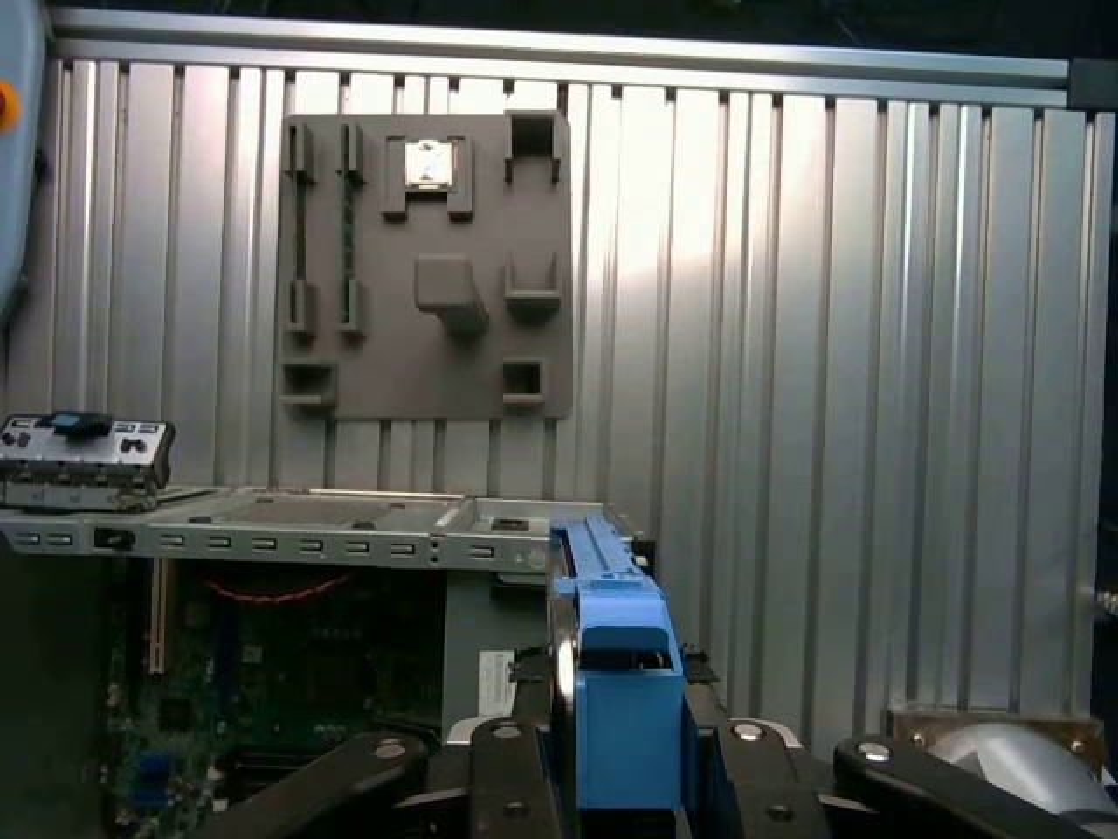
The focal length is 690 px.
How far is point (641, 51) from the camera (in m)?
0.504
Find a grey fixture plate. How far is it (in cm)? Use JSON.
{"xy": [425, 296], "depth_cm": 35.7}
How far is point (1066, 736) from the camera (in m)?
0.506
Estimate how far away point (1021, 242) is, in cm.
51.4
